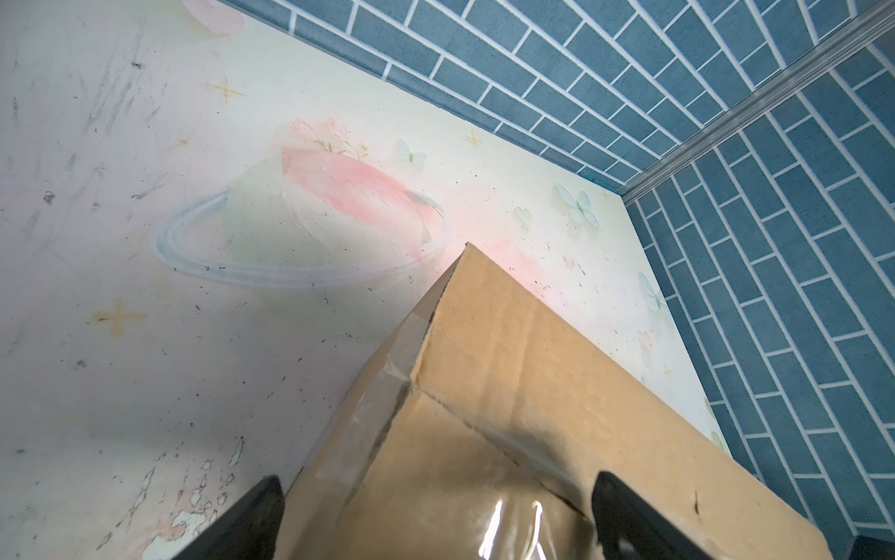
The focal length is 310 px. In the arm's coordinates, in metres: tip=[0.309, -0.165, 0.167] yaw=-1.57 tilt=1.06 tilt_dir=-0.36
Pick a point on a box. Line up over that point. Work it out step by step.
Box: at (489, 413)
Going straight down, the gripper lands at: (432, 488)
Error right in the picture ≈ 0.019 m
Error up in the picture ≈ 0.021 m
Picture right, in the arm's axes = (cos(yaw), sin(yaw)) = (cos(-1.57), sin(-1.57)) = (0.001, -1.000)
Picture up, in the arm's axes = (-sin(yaw), cos(yaw)) = (1.000, 0.001)
Move = error right * picture right + error up * picture up = 0.019 * (0.001, -1.000) + 0.021 * (1.000, 0.001) = (0.021, -0.019) m
Goal = tip + move = (0.309, -0.165) + (0.021, -0.019) = (0.330, -0.184) m
Length of the move = sqrt(0.021^2 + (-0.019)^2) = 0.028 m
Lined up before the move (within 0.02 m)? 0.028 >= 0.02, so no
